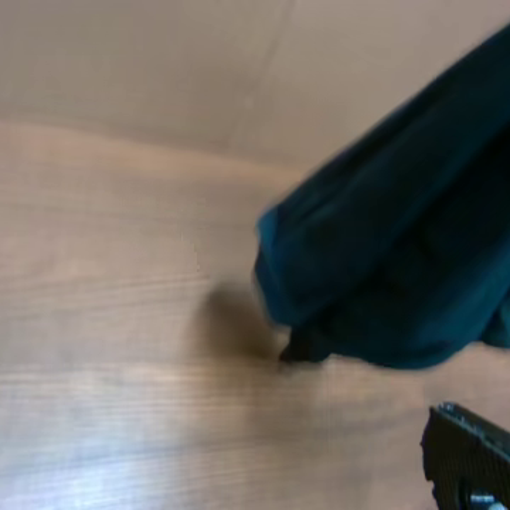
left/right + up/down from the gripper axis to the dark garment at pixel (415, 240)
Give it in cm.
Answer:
Move the gripper 12.7 cm right and 4.5 cm down.
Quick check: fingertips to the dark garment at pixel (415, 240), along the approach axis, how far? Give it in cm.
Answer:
19.0 cm ahead.
